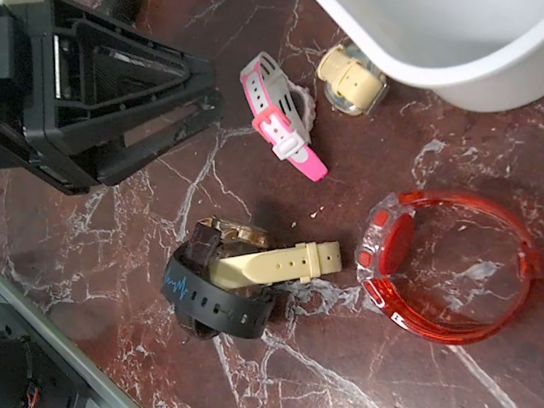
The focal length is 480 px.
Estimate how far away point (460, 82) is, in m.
0.17
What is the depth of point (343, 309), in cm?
26.4
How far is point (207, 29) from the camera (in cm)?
36.8
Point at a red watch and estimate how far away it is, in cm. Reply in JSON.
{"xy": [389, 233], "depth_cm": 21.7}
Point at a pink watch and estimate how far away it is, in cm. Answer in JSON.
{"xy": [285, 127], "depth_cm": 26.4}
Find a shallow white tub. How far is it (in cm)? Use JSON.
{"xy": [484, 35], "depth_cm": 23.0}
